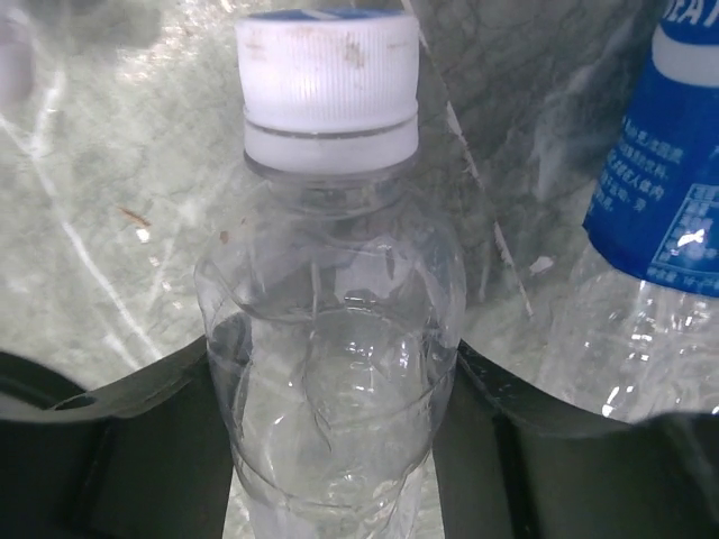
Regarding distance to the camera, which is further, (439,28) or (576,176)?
(576,176)

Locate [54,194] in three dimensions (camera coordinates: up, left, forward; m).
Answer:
(0.024, 0.092, 0.132)

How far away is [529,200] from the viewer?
0.13m

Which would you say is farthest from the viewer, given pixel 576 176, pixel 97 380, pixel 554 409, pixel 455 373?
pixel 97 380

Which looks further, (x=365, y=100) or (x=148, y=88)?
(x=148, y=88)

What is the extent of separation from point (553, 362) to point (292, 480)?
0.11 metres

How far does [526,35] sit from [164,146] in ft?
0.32

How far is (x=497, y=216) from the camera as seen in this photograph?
13.1cm

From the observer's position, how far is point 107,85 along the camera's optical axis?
0.11 metres

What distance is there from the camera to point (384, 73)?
3.56 inches

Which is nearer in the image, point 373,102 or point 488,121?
point 373,102

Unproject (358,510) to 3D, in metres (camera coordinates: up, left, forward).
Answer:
(-0.062, 0.000, 0.113)

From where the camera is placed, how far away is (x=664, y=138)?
8.0 cm

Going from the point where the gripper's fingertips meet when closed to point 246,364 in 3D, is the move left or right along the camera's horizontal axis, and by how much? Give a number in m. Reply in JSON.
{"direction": "left", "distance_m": 0.020}

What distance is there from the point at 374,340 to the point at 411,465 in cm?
3.9

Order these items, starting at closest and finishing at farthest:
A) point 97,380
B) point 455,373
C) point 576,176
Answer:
1. point 455,373
2. point 576,176
3. point 97,380

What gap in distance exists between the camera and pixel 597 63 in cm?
10.5

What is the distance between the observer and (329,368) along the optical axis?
98mm

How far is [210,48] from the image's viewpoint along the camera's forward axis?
106 millimetres

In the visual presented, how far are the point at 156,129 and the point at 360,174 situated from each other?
0.200ft

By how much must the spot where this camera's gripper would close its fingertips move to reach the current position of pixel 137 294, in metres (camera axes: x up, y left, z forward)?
(0.010, 0.072, 0.005)

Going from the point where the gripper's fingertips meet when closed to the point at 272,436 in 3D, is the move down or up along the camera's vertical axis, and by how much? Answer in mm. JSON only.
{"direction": "down", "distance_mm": 21}

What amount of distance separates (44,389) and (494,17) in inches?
8.15

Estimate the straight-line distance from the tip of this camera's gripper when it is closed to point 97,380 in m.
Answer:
0.11

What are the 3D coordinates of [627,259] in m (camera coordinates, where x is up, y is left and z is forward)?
(0.003, -0.056, 0.090)

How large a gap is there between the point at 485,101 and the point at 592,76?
0.085ft

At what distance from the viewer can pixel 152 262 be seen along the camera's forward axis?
0.15 m
